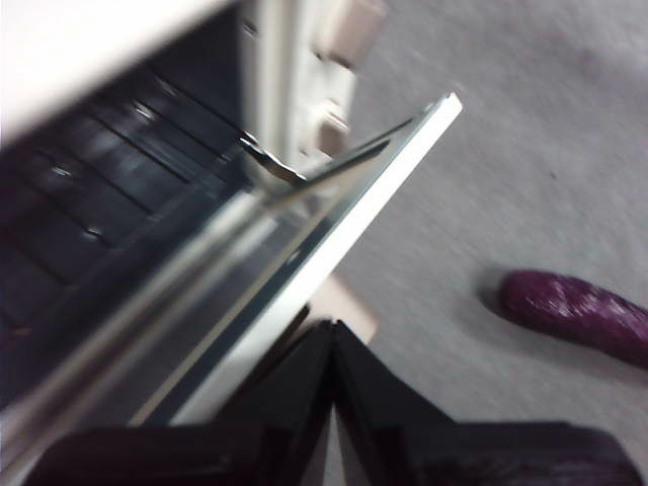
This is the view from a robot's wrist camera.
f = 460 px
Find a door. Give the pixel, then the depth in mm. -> [334, 233], 113 mm
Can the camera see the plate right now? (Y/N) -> N.
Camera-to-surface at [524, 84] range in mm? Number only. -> 444
